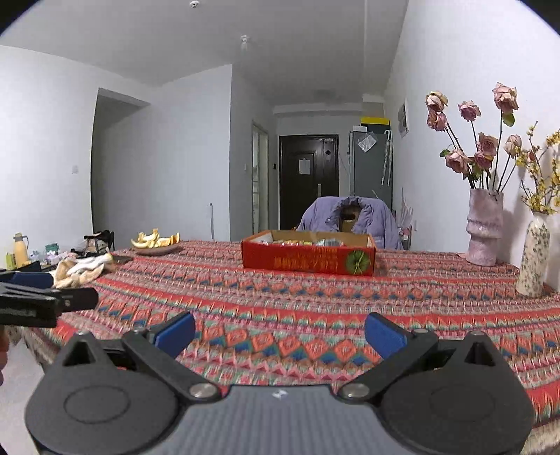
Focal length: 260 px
Input: For this image, determine the depth of pixel x=456, y=87. Roughly is fine.
Output: Approximately 0.9 m
Input: Distance of pixel x=104, y=290 from camera < 0.2 m? Answer yes or no.
Output: No
Input: Work out whether pixel x=393, y=297 or pixel x=266, y=118 is the more distant one.
Output: Pixel x=266, y=118
Input: whats closer to the camera pixel x=397, y=85 or pixel x=421, y=165
Output: Pixel x=421, y=165
